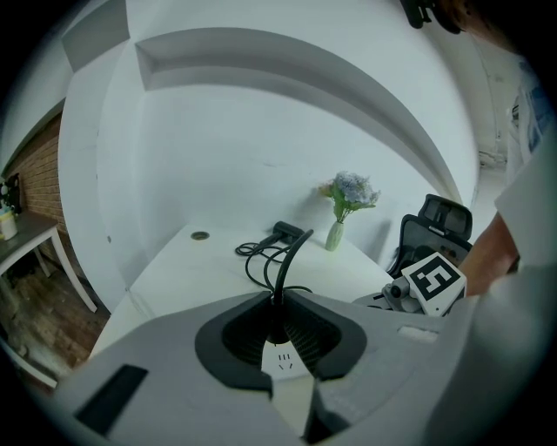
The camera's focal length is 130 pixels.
distance camera to the point at column 241, row 259	39 cm
the point at column 164, row 248 to the point at column 365, row 179 straight line	70 cm
the point at column 365, row 179 distance to camera	38 cm
the point at column 209, row 139 camera depth	42 cm
the point at column 313, row 152 distance from viewpoint	52 cm
